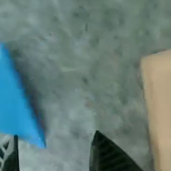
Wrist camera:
Query: Estimate, in the real 3D scene, the distance from the light blue triangle seen at (5, 102) to point (82, 119). I need it in cm. Answer in a sentence.
Result: A straight line from the light blue triangle seen at (5, 102) to point (82, 119) would be 3.5 centimeters long.
Query: depth of the light blue triangle seen at (5, 102)
I need it in cm. Answer in a sentence.
Result: From where the picture was taken, the light blue triangle seen at (5, 102) is about 11.0 centimeters away.
Query: Is point (124, 167) nearer the camera than point (82, 119) is? Yes or no?
Result: yes
Query: What's the camera depth reading for point (77, 64)? I need it in cm. Answer in a sentence.
Result: Along the camera's viewing axis, point (77, 64) is 12.0 centimeters out.
Query: how far away is point (83, 81) from the camera in this shot
I need it in cm. Answer in a sentence.
Result: From the lens, point (83, 81) is about 12.2 centimeters away.
Query: How far is point (2, 27) from me, looking through this camera? I need it in cm. Answer in a sentence.
Result: Point (2, 27) has a depth from the camera of 11.3 centimeters.
Query: Where along the depth axis is point (160, 74), counting from the camera? I need it in cm. Answer in a sentence.
Result: From the viewpoint of this photo, point (160, 74) is 11.8 centimeters away.
